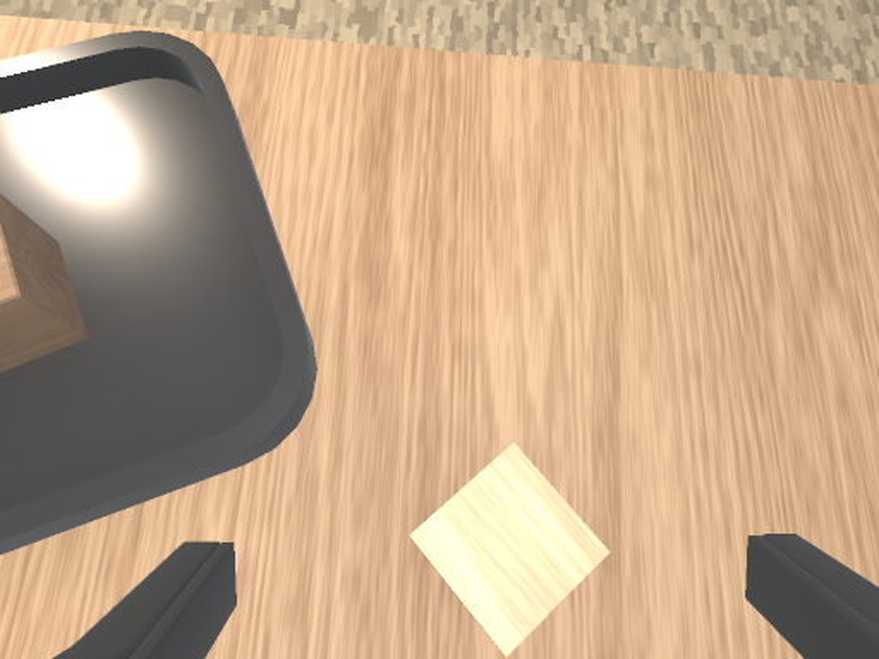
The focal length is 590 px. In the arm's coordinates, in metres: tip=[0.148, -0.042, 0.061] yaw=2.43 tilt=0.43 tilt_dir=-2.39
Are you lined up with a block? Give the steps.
Block: pixel (509, 548)
Where the gripper would land: (468, 560)
Gap right in the picture ≈ 0.009 m
Gap up in the picture ≈ 0.003 m
Picture right, in the arm's axes = (cos(yaw), sin(yaw)) = (cos(2.43), sin(2.43)) = (-0.757, 0.653)
Picture up, in the arm's axes = (-sin(yaw), cos(yaw)) = (-0.653, -0.757)
Move = gap right · picture right + gap up · picture up = 0.009 · (-0.757, 0.653) + 0.003 · (-0.653, -0.757) = (-0.009, 0.004) m
Goal = tip + move = (0.148, -0.042) + (-0.009, 0.004) = (0.139, -0.038) m
Length of the move = √((-0.009)² + 0.004²) = 0.010 m
Lined up (within 0.02 m)? 0.010 < 0.02, so yes
